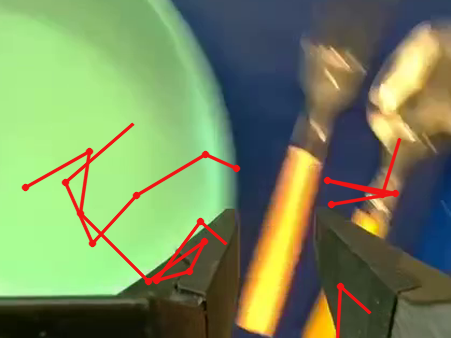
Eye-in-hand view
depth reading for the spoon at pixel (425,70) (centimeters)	16.6
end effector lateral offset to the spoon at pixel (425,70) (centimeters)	right: 7.4
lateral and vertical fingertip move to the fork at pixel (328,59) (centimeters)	right: 3.0, up: 4.3
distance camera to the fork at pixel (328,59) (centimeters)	17.4
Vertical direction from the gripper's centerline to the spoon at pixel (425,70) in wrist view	up
